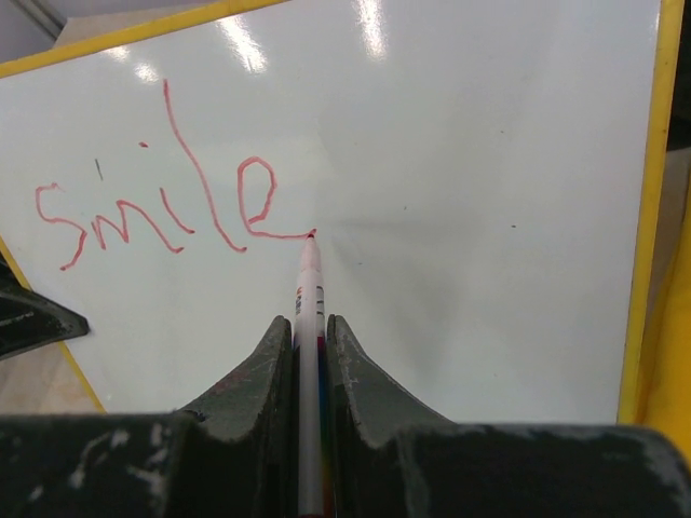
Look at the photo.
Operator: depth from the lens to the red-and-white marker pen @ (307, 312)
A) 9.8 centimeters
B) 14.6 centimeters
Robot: B
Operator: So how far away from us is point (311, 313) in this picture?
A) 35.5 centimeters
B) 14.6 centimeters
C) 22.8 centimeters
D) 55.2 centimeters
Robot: B
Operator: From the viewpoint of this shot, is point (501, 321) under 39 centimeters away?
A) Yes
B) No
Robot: A
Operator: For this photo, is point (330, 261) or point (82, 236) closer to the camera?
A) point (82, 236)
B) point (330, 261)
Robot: B
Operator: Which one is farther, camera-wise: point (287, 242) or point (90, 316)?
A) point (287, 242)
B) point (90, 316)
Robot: B
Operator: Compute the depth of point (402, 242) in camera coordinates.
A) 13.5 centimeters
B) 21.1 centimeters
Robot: B
